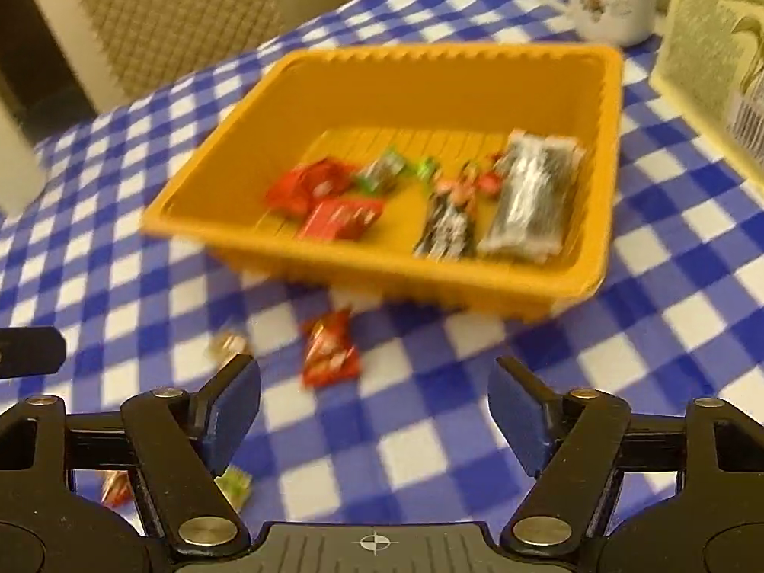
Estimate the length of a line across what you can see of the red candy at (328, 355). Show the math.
Physical size ≈ 3.8 cm
Opposite edges: (320, 318), (334, 384)
Size in the image = √((334 - 320)² + (384 - 318)²) = 67 px
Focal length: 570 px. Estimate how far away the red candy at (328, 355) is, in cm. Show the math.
Depth = focal length · physical size / size in the image = 570 · 3.8 / 67 = 32.3 cm
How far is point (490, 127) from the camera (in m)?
0.418
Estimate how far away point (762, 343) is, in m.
0.246
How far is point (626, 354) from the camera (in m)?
0.269
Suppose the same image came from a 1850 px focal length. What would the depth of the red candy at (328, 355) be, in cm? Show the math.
Depth = focal length · physical size / size in the image = 1850 · 3.8 / 67 = 104.9 cm
